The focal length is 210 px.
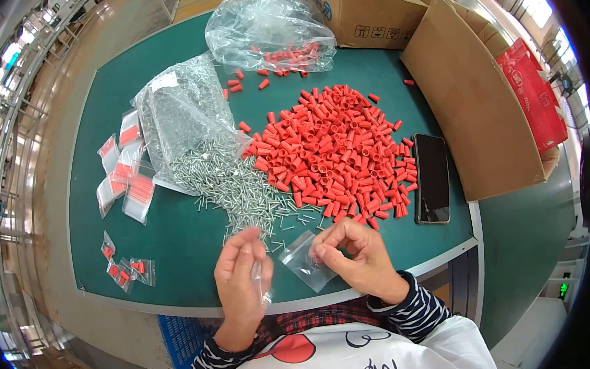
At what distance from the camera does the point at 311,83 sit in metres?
0.380

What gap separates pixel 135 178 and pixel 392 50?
64.2 centimetres

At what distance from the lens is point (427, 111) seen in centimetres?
36.5

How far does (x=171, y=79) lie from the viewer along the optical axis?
29.4cm

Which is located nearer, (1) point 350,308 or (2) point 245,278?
(2) point 245,278

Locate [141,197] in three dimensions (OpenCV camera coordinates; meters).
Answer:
(-0.287, 0.026, 0.319)

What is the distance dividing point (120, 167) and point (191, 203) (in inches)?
7.47

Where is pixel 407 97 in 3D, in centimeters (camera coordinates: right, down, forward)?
(24.1, -17.8, 37.1)

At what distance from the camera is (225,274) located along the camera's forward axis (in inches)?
9.05

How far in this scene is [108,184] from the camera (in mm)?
319

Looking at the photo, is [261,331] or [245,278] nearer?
[245,278]

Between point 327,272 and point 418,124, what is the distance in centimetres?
33.0

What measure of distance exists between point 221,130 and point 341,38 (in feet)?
1.044

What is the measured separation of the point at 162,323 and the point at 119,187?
2.485 ft

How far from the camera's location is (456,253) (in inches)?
11.76

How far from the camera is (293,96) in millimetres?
373

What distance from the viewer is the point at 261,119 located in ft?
1.191

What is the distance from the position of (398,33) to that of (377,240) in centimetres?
43.9

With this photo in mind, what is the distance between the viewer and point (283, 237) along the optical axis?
31.7cm

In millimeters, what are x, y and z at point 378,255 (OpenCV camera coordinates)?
(95, 79, 213)
